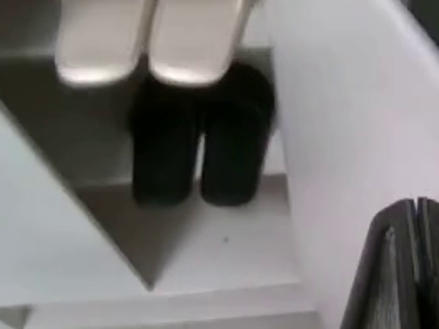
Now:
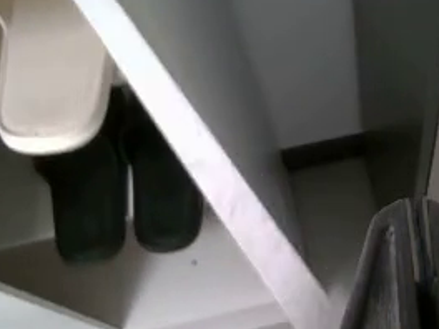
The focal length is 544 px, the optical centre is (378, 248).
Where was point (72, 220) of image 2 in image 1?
[149, 168]
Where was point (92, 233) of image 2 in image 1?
[162, 183]
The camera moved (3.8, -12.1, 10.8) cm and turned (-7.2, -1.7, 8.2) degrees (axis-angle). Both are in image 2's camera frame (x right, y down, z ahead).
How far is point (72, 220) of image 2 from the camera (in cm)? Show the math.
In image 1: (149, 168)
Lens distortion: small
With the camera's turn undone = (149, 168) rotated by (7.2, 1.7, -8.2) degrees = (149, 131)
Shift in y = 131 - 220 = -89 px
Pixels from centre = 131 - 248 = -117 px
Depth = (focal length · move down - pixels from centre · move ahead) / shift = (544 · (-12.1) - (-117) · 10.8) / (-89) = (-6582.4 - (-1263.6)) / (-89) = -5318.8 / (-89) = 59.8 cm
